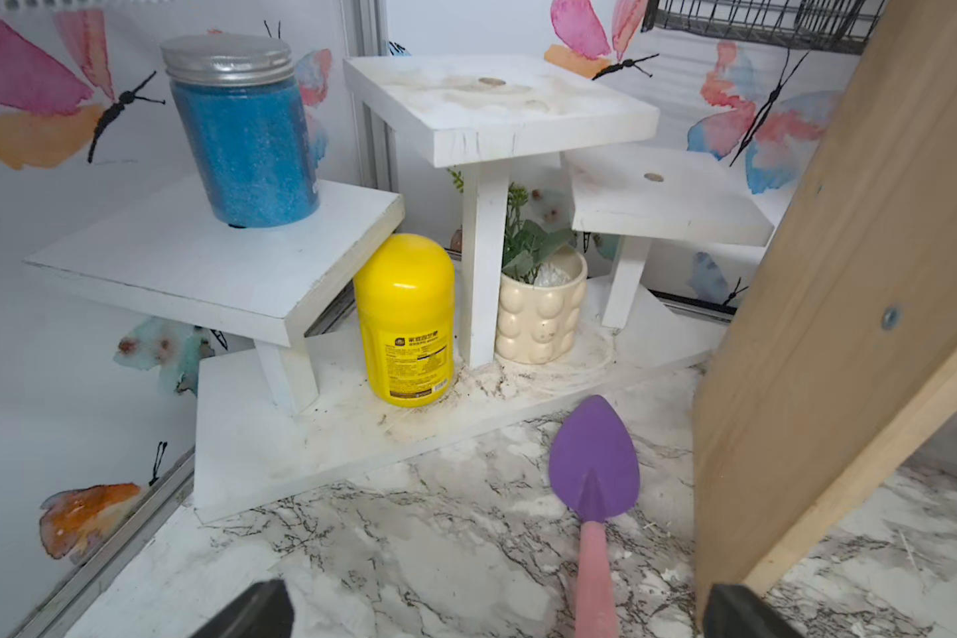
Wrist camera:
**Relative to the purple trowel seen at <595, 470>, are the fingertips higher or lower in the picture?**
lower

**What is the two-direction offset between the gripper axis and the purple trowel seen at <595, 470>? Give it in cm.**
right by 7.7cm, down by 14.6cm

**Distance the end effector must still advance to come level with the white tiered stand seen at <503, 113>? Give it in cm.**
approx. 19.7cm

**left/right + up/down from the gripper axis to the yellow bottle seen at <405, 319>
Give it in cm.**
left by 6.3cm, down by 3.2cm

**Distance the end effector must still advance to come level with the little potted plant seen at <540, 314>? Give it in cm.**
approx. 29.1cm

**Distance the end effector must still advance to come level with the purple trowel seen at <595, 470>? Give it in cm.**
approx. 21.0cm

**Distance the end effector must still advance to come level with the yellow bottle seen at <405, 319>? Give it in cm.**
approx. 22.4cm

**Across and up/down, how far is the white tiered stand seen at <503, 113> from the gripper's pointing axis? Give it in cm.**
right by 0.3cm, up by 8.7cm

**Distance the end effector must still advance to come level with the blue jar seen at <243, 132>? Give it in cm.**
approx. 20.0cm

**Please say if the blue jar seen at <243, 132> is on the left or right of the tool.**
left

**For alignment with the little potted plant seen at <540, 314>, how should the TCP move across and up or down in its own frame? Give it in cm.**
right by 3.8cm, down by 5.6cm

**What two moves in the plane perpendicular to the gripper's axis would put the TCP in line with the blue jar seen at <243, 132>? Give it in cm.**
left by 13.5cm, up by 7.9cm

